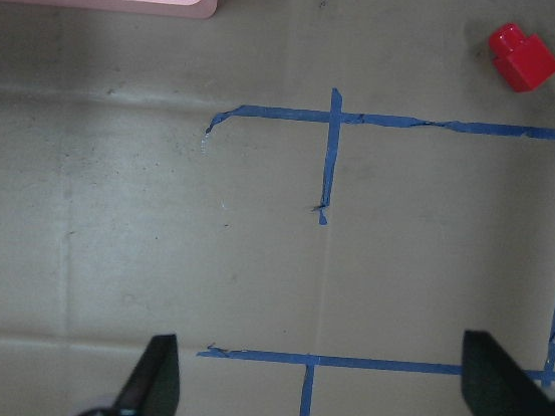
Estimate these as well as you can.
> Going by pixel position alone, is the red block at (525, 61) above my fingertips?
yes
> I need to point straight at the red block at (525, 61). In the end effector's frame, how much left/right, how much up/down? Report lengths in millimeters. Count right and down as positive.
[192, -127]
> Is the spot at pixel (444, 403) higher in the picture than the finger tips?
no
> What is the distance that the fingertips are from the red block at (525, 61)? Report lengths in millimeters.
340
